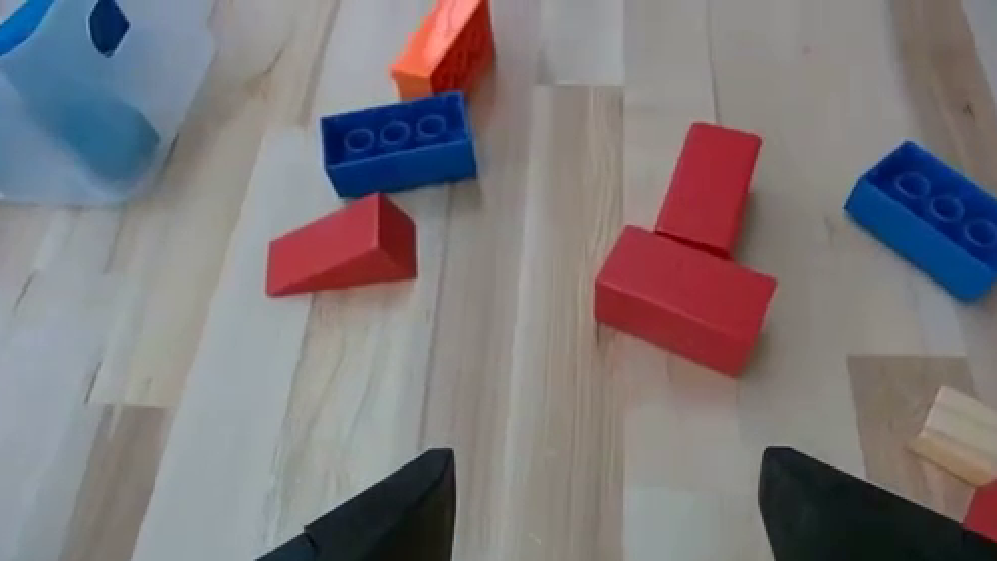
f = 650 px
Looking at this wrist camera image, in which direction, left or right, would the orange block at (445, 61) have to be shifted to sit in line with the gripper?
right
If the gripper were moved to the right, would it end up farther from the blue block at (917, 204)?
no
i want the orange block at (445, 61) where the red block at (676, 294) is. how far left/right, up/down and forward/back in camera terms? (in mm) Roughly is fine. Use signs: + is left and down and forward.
[-93, 113, -61]
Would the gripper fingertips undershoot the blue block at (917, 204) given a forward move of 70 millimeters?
yes
